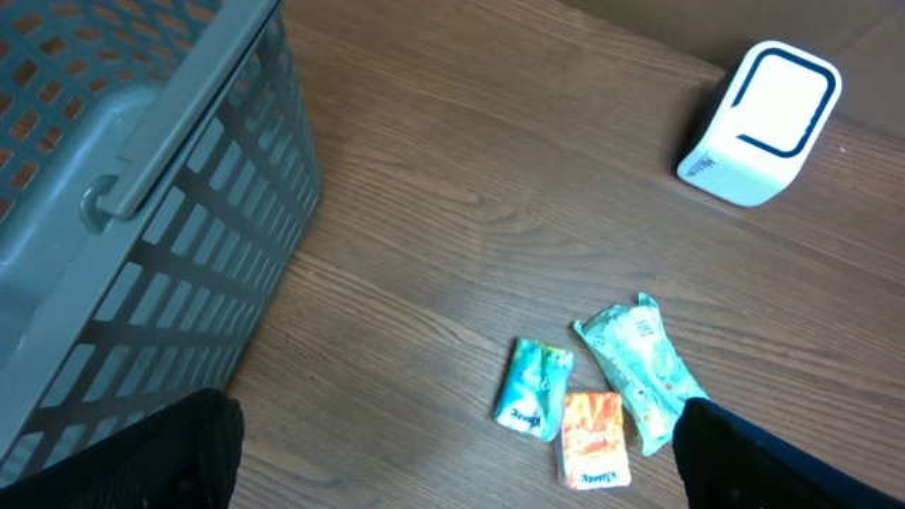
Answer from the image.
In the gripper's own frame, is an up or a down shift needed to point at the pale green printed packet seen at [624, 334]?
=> down
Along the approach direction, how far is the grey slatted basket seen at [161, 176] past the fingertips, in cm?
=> 8.7 centimeters
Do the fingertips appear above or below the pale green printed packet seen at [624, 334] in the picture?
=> below
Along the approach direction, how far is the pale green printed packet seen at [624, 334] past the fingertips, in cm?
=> 26.3 centimeters
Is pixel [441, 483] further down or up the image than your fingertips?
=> down
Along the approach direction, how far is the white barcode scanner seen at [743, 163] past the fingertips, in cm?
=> 33.7 centimeters
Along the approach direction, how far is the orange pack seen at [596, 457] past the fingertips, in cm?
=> 19.3 centimeters
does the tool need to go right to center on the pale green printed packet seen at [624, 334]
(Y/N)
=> Y
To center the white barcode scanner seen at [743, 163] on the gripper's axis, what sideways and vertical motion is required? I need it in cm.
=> 26.1 centimeters to the right, then 3.3 centimeters down
